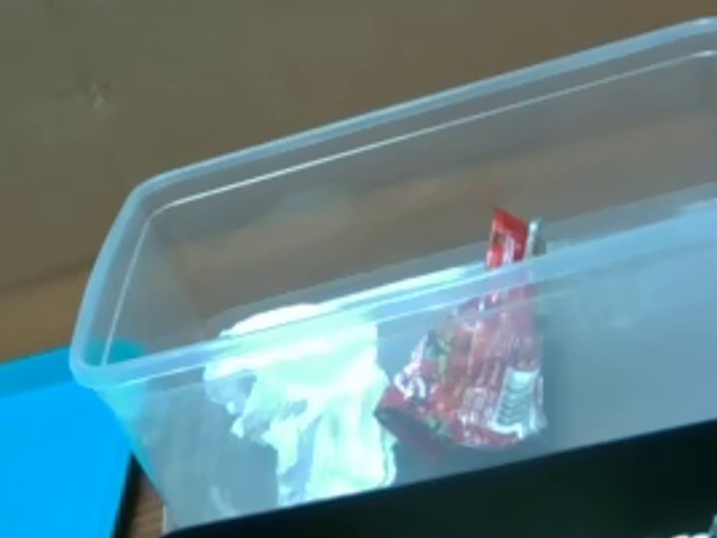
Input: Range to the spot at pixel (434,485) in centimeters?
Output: 30.1 cm
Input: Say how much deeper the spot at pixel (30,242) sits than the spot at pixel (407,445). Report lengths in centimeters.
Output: 30.7 cm
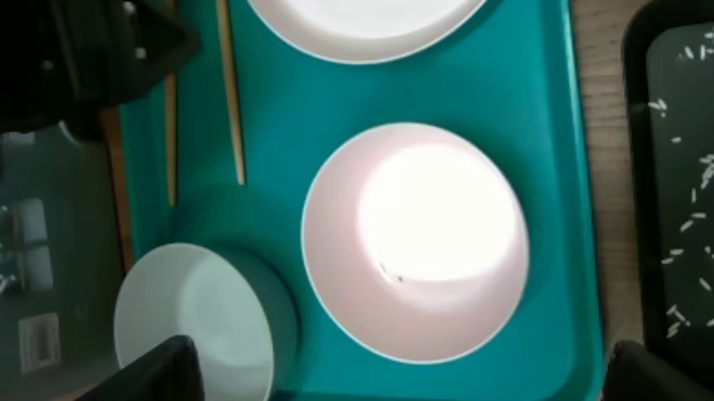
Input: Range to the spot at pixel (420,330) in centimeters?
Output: 32.9 cm
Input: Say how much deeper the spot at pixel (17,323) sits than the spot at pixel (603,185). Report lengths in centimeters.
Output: 9.5 cm
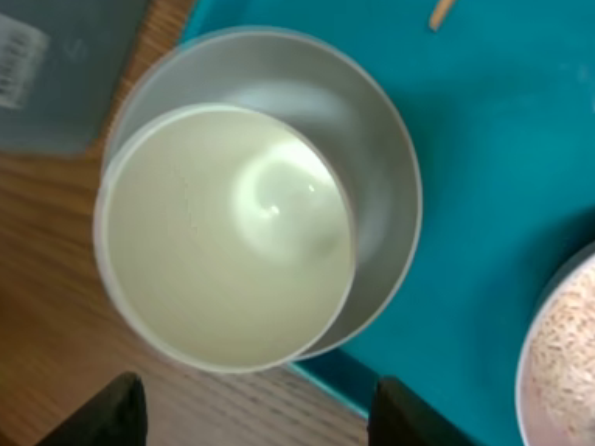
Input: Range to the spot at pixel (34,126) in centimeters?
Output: 20.7 cm
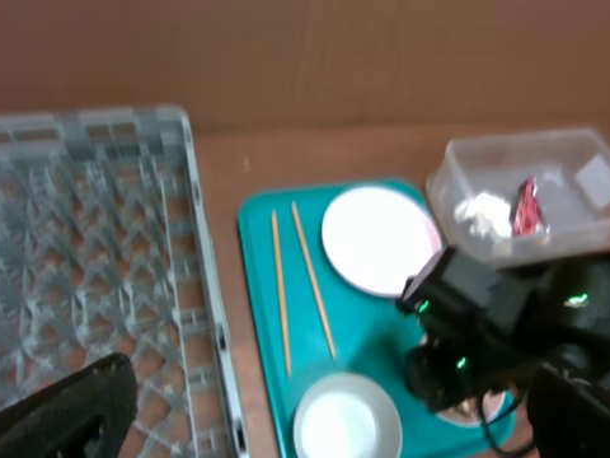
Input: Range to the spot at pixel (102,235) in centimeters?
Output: 56.0 cm
